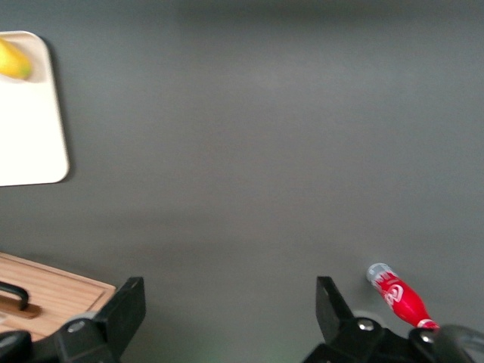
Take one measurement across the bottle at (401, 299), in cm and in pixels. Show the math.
Actual span ~ 5.1 cm
Edges: (392, 309), (412, 289)
Span in pixels = sqrt((412 - 392)**2 + (309 - 289)**2) = 28 px
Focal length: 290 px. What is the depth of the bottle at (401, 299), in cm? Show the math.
Distance = focal length * actual span / span in pixels = 290 * 5.1 / 28 = 52.8 cm
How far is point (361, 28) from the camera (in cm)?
52.4
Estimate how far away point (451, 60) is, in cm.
53.9
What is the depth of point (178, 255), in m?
0.591
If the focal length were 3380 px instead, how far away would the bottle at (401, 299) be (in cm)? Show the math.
Distance = focal length * actual span / span in pixels = 3380 * 5.1 / 28 = 615.6 cm
